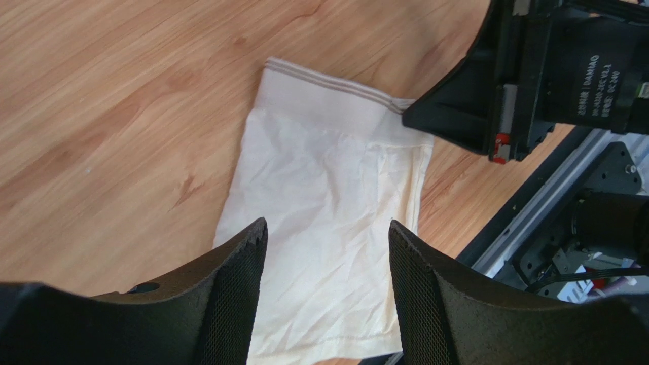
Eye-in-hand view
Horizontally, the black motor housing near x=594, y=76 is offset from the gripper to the right.
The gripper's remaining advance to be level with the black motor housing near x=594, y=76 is six centimetres.
